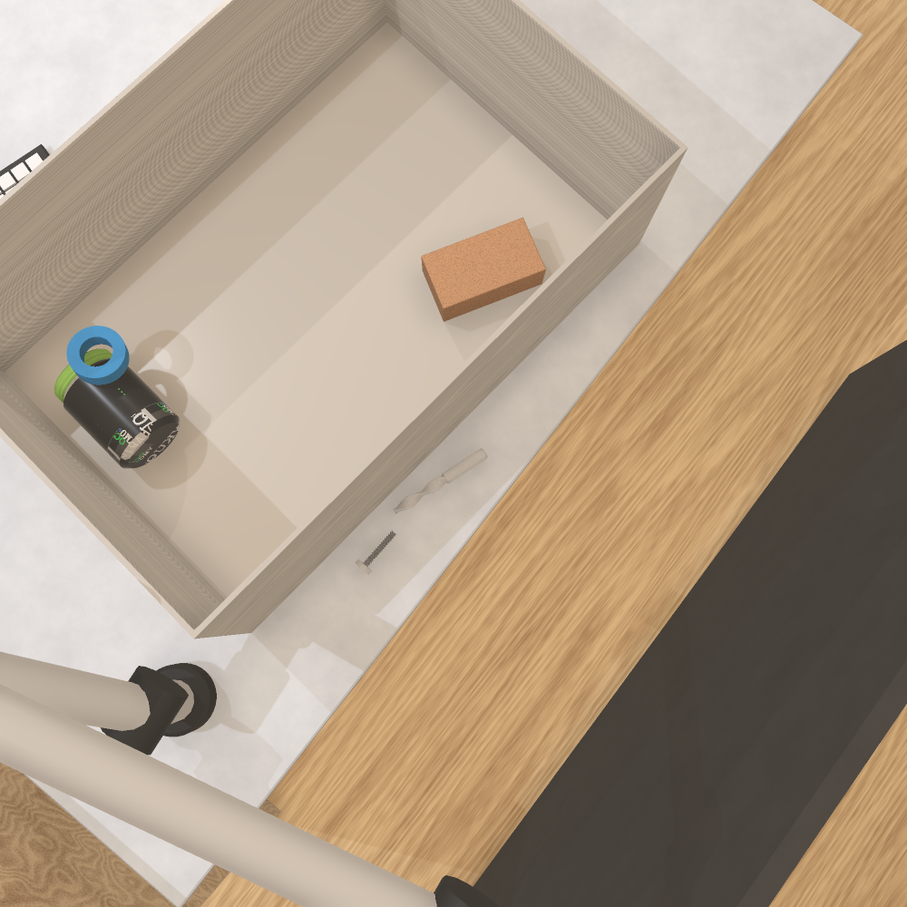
The box @ 482,269 — depth?
a: 985 mm
b: 606 mm
a
Quick one: depth of the jar @ 119,413?
a: 1616 mm
b: 531 mm
c: 926 mm
c
Depth estimate for the point at 790,46, please.
a: 1942 mm
b: 1083 mm
b
The point at 738,482 and the point at 195,280: which of them is farther from the lens?
a: the point at 195,280
b: the point at 738,482
b
what is distance of the point at 162,424 to the camera
a: 939 mm
b: 2345 mm
c: 1484 mm
a
